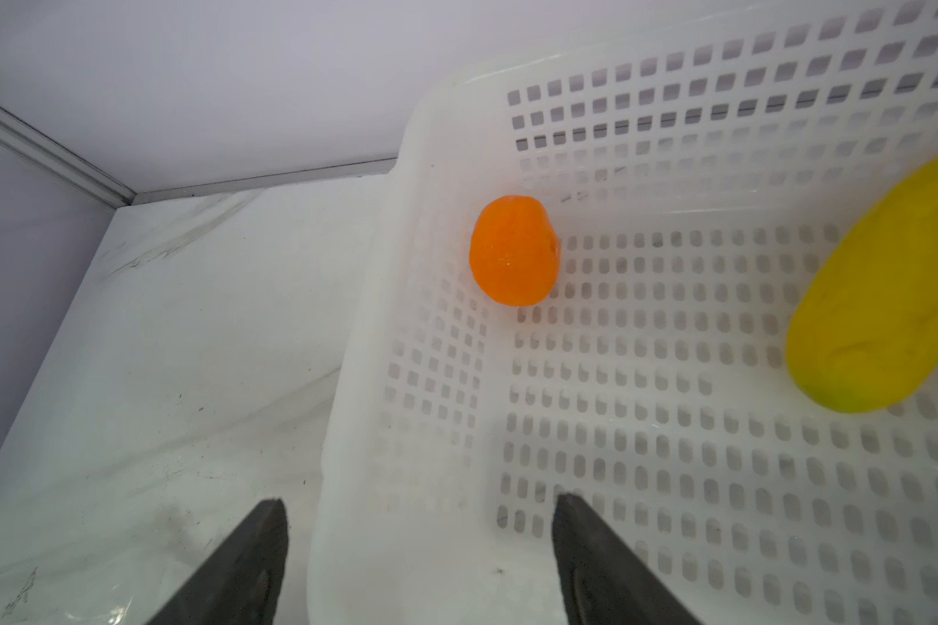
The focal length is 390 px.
In the camera's view, which direction should the gripper travel to get farther from the orange ball, left or right?
left
Which way, right or left, should a helper shove the orange ball, as seen by the camera, so the gap between it and the gripper grows?
right
